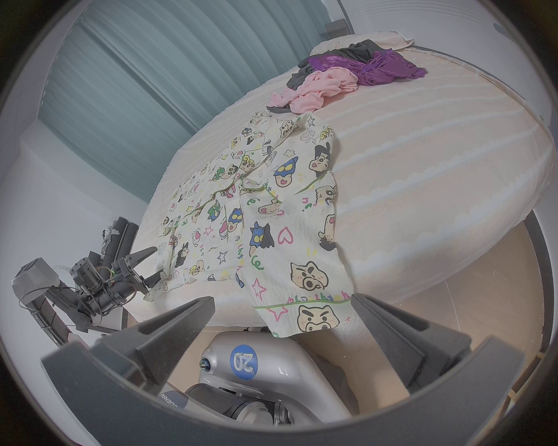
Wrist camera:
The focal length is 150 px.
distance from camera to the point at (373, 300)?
7.3 centimetres.
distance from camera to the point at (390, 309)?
6.0 centimetres.
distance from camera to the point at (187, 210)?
41.3 centimetres.
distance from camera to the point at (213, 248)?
26.9 centimetres.
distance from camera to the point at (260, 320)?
19.1 centimetres.
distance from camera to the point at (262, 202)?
24.6 centimetres.
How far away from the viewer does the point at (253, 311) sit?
19.8 centimetres.
